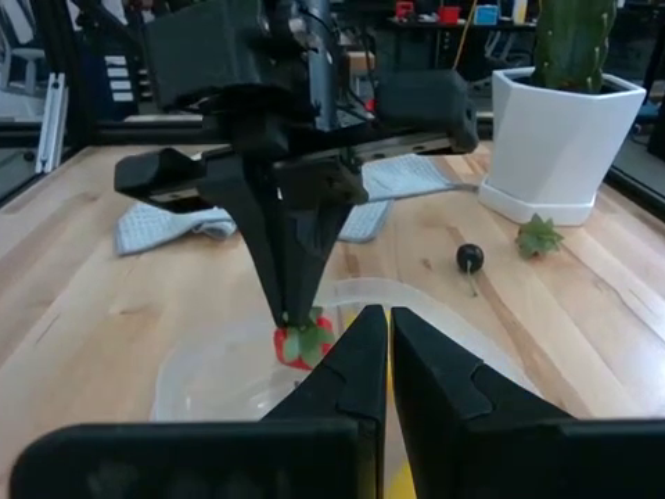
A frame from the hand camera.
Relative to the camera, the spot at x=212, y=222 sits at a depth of 447 millimetres.
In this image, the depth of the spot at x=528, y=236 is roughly 406 millimetres.
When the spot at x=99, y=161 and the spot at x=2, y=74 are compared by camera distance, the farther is the spot at x=2, y=74.
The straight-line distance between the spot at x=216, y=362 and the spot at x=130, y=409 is 56 millimetres.
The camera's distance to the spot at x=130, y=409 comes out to 271 millimetres.
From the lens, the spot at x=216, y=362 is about 302 millimetres away.
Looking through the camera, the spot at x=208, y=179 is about 206 millimetres away.
